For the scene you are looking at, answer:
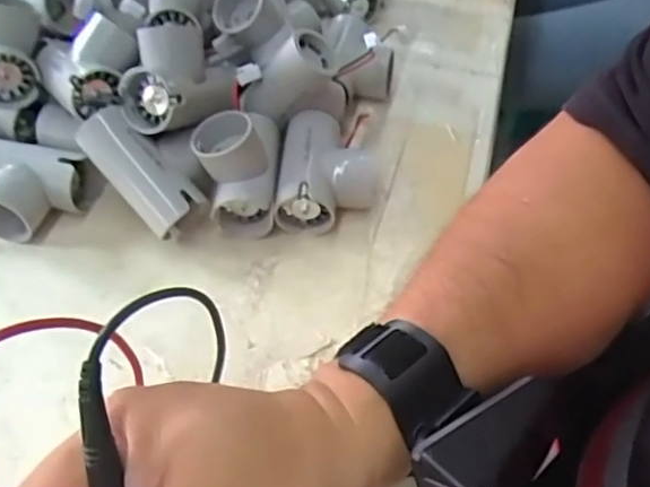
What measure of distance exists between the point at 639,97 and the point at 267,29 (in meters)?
0.224

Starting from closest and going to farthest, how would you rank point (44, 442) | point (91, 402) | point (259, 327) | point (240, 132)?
point (91, 402) → point (44, 442) → point (259, 327) → point (240, 132)

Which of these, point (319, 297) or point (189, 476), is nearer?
point (189, 476)

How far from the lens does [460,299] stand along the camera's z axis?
28.2cm

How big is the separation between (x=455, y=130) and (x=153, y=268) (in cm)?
22.0

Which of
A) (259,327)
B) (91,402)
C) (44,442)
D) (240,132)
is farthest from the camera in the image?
(240,132)

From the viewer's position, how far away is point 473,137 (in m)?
0.447

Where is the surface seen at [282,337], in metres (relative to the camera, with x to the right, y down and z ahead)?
(-0.022, 0.049, 0.345)

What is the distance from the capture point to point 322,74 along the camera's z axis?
0.394 metres

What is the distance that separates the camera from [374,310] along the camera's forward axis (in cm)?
35.6

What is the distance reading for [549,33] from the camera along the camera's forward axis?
863 millimetres

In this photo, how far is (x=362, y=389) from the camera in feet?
0.845

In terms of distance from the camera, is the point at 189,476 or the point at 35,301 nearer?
the point at 189,476

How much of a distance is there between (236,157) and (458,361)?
172mm

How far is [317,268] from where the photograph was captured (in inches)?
14.79

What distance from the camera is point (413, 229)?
1.284ft

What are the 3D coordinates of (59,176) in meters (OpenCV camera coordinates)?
(-0.151, -0.038, 0.386)

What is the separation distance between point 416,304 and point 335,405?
0.203ft

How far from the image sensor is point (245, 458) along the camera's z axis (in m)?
0.215

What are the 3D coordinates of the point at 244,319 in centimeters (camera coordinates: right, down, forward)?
(-4.2, 4.0, 35.4)

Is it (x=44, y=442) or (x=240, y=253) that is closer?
(x=44, y=442)

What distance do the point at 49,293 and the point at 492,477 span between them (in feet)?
0.850

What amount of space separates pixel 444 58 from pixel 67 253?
0.302 metres
